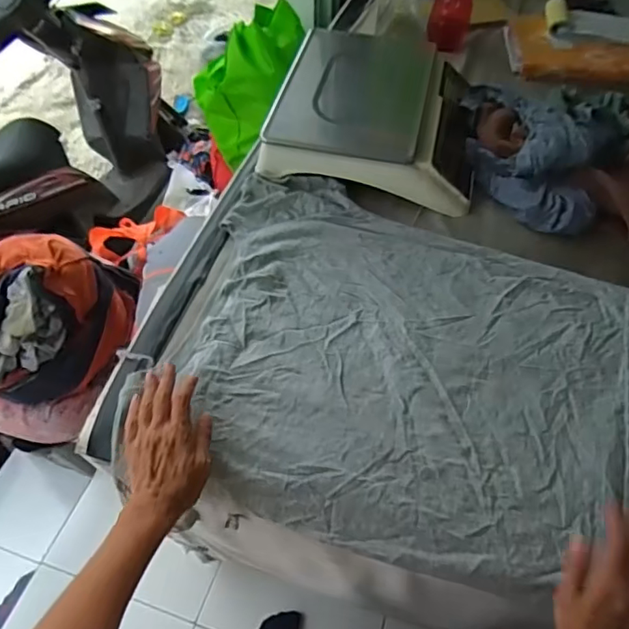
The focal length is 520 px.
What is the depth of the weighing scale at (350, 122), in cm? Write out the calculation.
Edges: (261, 128), (472, 173)
Real size: about 35.3 cm
Size in the image = sqrt((472 - 261)^2 + (173 - 128)^2) = 216 px
Distance = focal length * real size / size in the image = 520 * 35.3 / 216 = 85.0 cm
